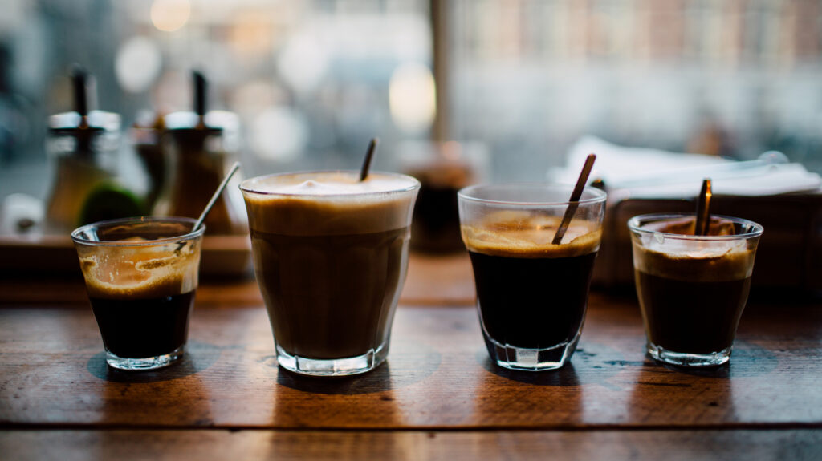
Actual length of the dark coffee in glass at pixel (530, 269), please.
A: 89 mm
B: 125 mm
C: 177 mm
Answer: A
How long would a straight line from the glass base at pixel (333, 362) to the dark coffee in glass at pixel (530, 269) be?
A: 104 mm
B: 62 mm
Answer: A
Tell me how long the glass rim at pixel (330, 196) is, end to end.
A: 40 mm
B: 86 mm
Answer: B
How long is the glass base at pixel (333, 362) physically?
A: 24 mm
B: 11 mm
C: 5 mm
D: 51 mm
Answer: D
